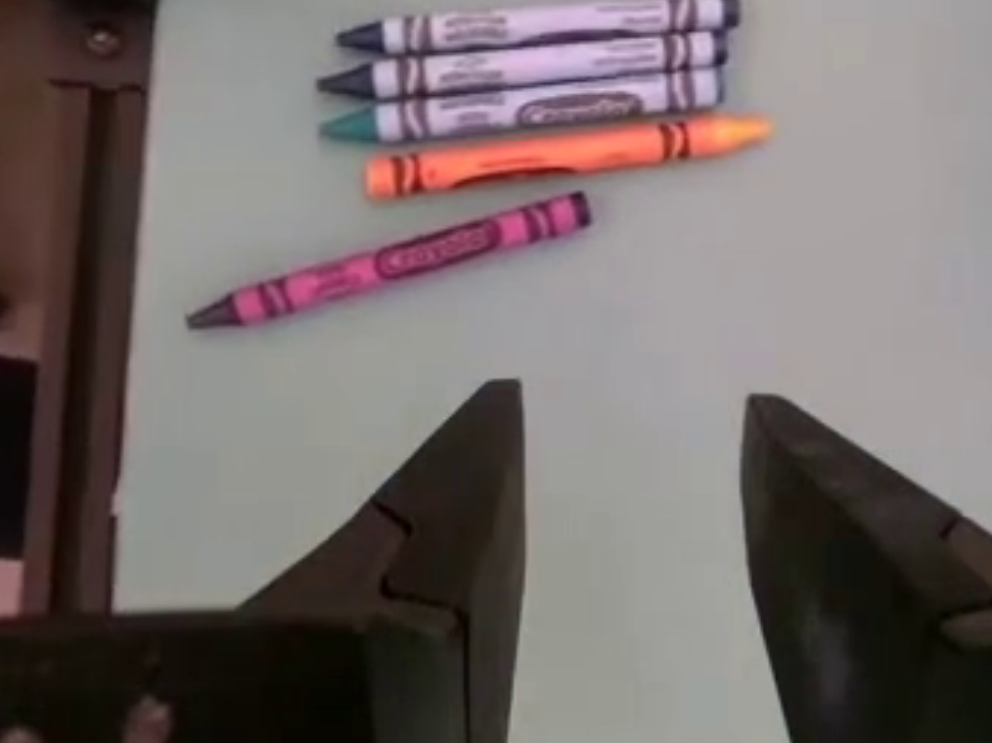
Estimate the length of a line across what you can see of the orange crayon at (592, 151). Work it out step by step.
Real span ≈ 9.1 cm
Edge pixels: (369, 179), (771, 129)
Apparent span = √((771 - 369)² + (179 - 129)²) = 405 px
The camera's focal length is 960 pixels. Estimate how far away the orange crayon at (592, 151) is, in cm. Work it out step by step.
Distance = focal length · real span / apparent span = 960 · 9.1 / 405 = 21.6 cm
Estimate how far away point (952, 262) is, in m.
0.221
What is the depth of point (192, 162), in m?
0.213
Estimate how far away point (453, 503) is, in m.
0.076
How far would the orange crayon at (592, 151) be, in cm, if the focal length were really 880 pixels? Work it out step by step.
Distance = focal length · real span / apparent span = 880 · 9.1 / 405 = 19.8 cm
